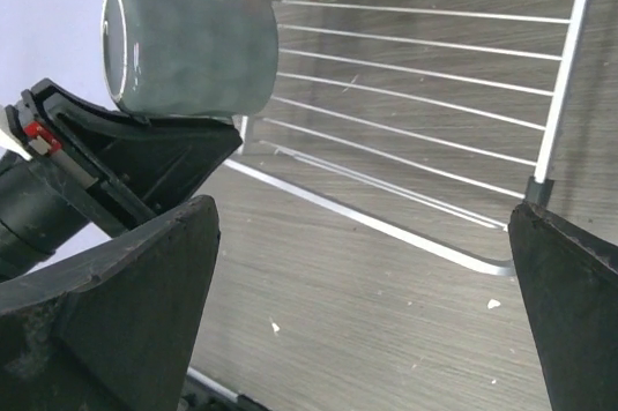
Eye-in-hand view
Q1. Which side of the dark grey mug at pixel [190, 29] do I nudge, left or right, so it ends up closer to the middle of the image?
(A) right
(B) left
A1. B

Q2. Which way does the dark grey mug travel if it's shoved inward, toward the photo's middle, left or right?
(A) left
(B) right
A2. B

